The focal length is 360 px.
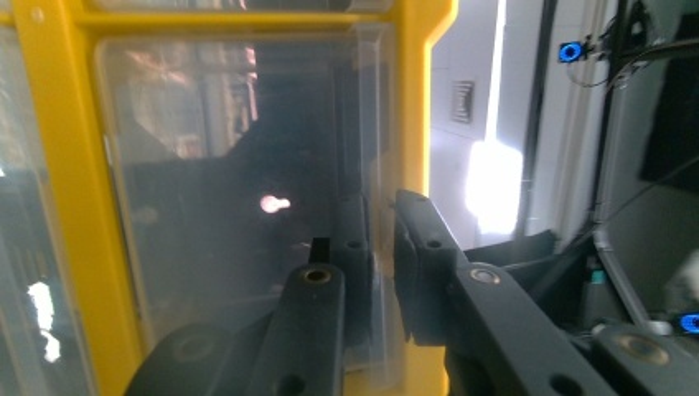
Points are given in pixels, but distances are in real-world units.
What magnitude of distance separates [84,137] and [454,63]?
2777 mm

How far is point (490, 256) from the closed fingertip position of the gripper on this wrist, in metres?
1.757

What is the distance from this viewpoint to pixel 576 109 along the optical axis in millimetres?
1797

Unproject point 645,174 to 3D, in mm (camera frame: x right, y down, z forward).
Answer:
(1572, -123, 1883)

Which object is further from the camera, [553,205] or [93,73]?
[553,205]

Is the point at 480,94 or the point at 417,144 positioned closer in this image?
the point at 417,144

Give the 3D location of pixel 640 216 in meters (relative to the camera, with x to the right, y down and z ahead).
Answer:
(1.600, 0.108, 1.949)

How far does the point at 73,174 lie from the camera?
0.304ft

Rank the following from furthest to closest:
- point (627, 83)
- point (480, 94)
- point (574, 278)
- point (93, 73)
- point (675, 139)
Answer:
point (480, 94)
point (675, 139)
point (574, 278)
point (627, 83)
point (93, 73)

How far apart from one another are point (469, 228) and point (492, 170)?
409 mm

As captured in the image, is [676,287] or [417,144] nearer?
[417,144]

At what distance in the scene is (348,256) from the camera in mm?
78

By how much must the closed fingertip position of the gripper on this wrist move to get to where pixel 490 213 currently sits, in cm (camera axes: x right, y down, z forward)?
(90.9, 10.0, 220.5)

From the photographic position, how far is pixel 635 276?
1991 millimetres

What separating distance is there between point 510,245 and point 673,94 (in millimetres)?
1080

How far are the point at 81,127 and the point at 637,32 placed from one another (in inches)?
55.26

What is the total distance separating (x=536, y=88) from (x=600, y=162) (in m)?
0.440

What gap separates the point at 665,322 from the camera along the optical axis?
3.808 ft

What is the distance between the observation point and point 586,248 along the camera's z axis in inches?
48.73

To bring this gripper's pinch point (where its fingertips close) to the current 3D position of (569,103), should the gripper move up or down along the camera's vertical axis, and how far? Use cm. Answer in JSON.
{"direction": "up", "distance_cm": 48.6}

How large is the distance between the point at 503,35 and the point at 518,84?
0.332m

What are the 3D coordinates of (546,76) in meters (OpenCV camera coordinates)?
(0.785, -0.478, 1.412)

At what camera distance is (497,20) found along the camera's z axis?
2.151 metres

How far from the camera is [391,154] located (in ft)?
0.310

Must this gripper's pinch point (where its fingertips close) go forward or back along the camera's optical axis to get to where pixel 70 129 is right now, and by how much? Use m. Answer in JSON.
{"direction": "back", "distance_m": 0.018}

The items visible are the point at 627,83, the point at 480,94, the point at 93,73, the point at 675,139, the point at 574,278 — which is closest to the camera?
the point at 93,73

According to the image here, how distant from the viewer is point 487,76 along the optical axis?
2288mm
